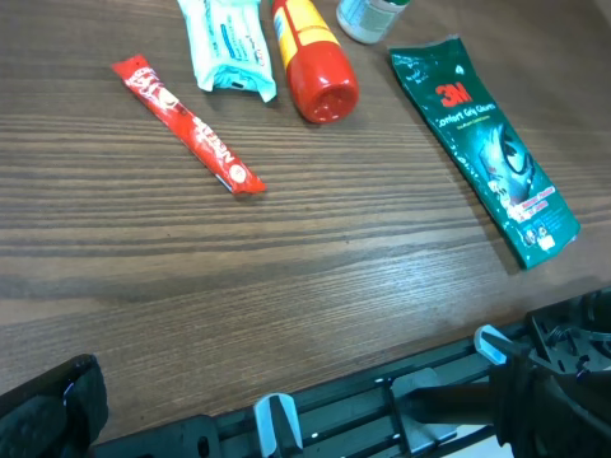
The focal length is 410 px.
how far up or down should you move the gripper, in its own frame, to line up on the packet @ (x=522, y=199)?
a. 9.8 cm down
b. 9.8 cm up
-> a
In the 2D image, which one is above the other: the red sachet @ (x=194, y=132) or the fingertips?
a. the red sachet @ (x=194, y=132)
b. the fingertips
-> a
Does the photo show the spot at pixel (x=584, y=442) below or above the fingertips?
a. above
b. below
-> b
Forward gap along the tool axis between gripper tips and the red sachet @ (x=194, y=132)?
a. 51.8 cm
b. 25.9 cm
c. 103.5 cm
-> b
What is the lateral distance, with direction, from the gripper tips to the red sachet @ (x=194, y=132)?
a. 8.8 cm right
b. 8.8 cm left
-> b
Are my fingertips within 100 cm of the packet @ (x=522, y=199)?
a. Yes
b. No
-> a
